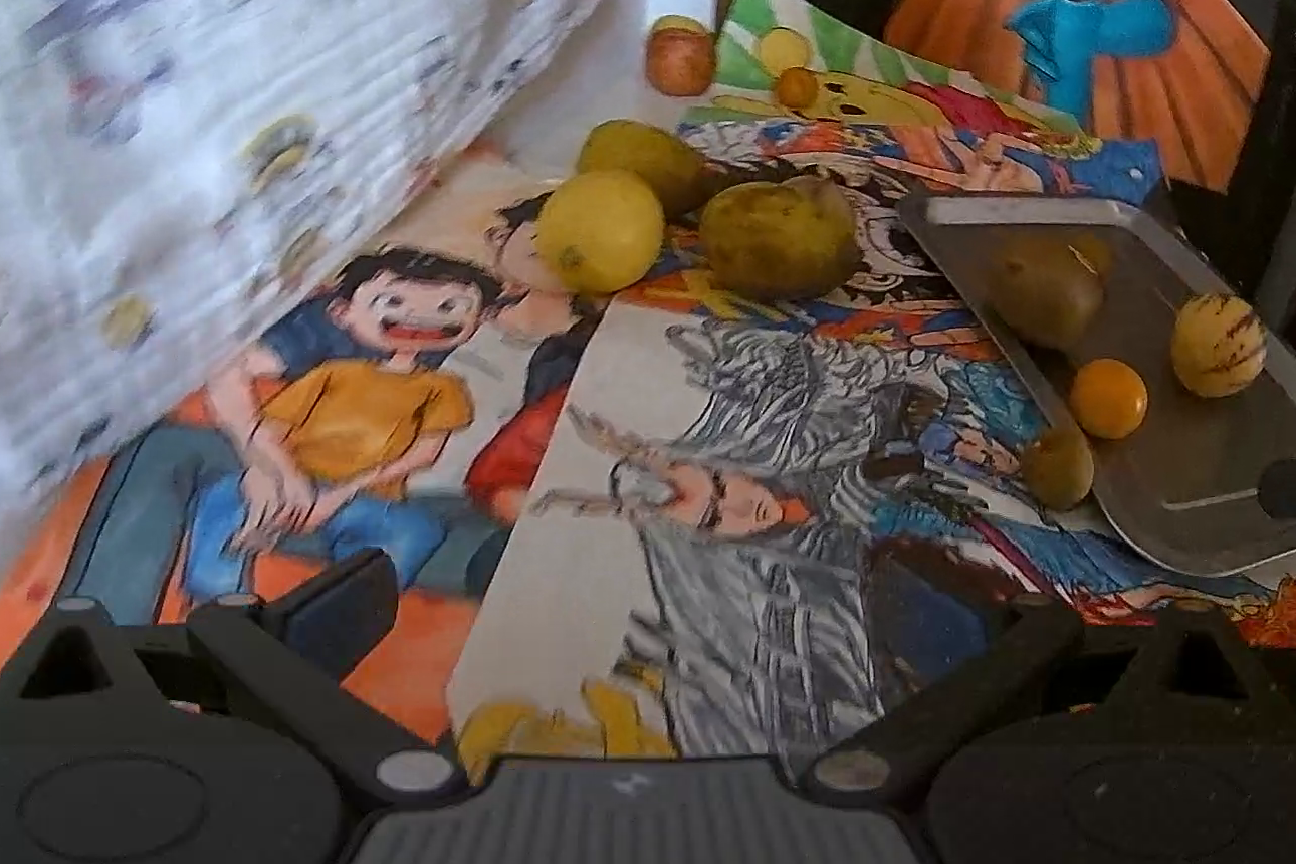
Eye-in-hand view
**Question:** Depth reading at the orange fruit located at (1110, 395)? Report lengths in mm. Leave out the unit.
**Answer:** 259

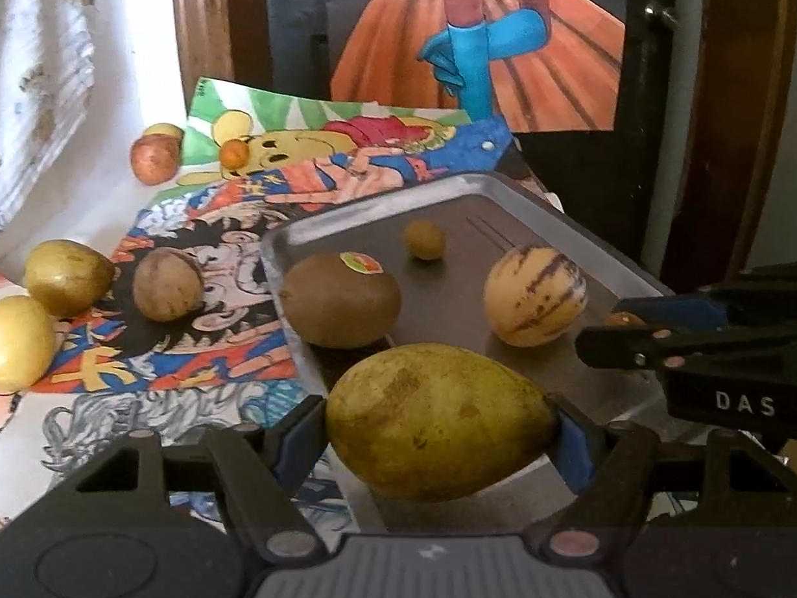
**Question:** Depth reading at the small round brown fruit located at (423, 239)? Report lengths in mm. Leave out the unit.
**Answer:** 316

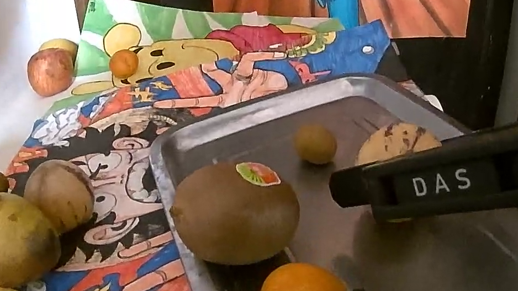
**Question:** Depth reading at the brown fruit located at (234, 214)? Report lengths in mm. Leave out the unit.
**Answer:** 174

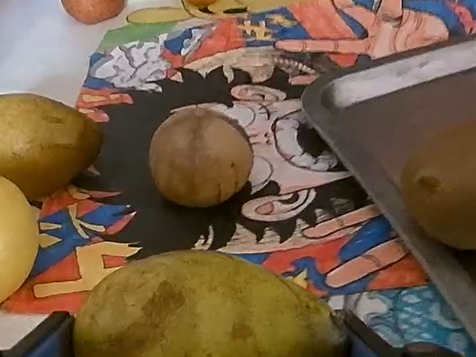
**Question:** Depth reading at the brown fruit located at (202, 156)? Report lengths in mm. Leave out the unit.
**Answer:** 253

